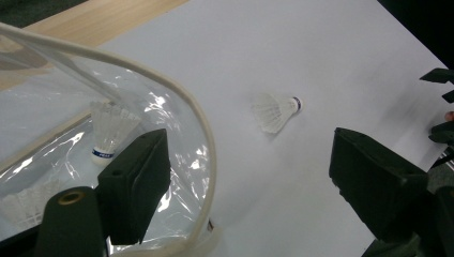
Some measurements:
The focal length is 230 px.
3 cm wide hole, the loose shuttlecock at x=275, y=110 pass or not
no
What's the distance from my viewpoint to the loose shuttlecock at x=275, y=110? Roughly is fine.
38 cm
